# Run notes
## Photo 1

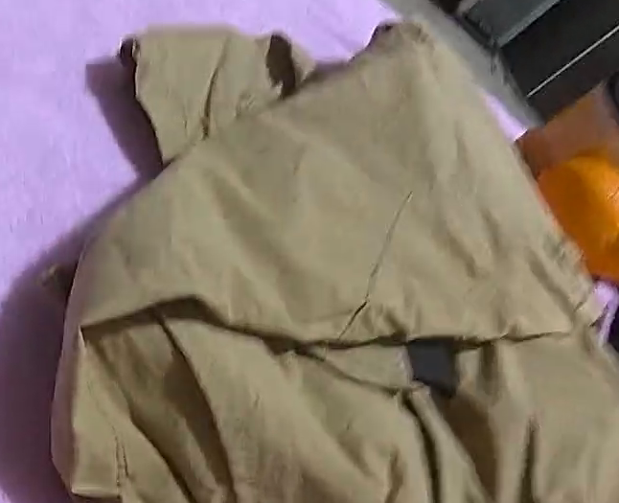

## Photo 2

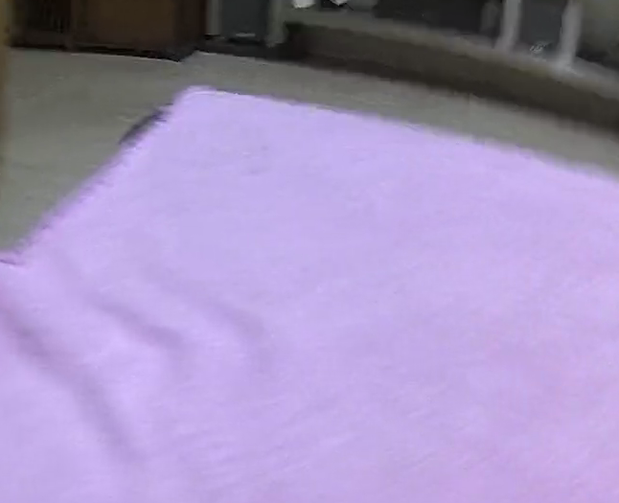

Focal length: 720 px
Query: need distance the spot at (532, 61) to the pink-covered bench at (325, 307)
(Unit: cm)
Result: 193.0 cm.
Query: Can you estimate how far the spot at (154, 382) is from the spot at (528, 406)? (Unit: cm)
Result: 12.9 cm.
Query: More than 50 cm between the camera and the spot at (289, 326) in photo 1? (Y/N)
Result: N.
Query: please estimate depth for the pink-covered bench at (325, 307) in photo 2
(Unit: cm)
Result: 27.1 cm.
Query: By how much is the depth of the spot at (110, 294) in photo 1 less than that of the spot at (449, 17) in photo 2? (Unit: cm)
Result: 190.8 cm.
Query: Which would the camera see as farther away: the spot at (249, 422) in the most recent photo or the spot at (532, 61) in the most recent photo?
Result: The spot at (532, 61) in the most recent photo.
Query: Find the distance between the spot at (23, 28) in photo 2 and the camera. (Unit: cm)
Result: 214.0 cm.
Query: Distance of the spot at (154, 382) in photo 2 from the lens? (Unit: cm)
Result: 21.6 cm.
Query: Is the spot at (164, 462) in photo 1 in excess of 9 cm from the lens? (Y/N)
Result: Y.
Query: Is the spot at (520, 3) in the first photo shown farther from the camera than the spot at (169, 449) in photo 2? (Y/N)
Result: Y.
